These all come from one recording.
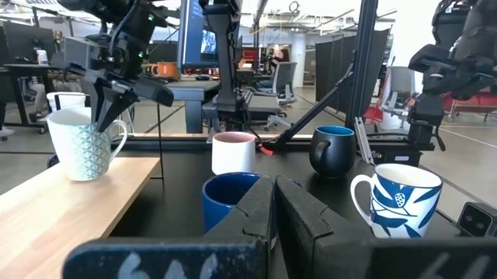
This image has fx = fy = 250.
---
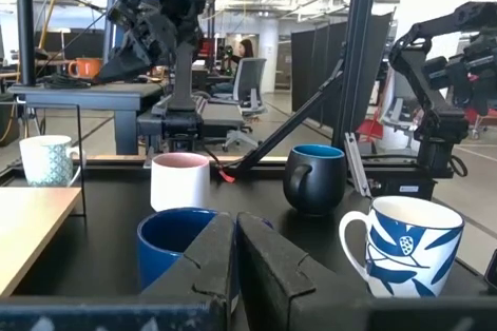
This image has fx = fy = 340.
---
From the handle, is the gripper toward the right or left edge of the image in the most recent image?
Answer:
left
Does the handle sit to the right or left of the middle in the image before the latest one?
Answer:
right
